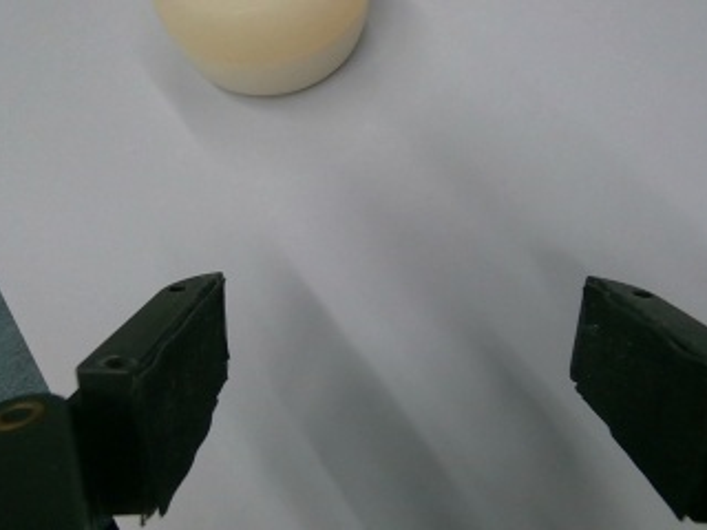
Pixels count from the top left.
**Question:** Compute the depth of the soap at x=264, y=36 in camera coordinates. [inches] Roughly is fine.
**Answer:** Approximately 5 in.

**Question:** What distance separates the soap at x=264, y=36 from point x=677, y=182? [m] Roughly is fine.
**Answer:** Straight line: 0.12 m.

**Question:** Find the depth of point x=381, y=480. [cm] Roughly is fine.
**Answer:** 12 cm.

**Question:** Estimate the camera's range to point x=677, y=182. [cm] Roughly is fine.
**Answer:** 13 cm.

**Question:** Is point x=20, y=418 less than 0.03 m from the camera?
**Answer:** No

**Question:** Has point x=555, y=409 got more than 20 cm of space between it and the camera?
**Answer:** No

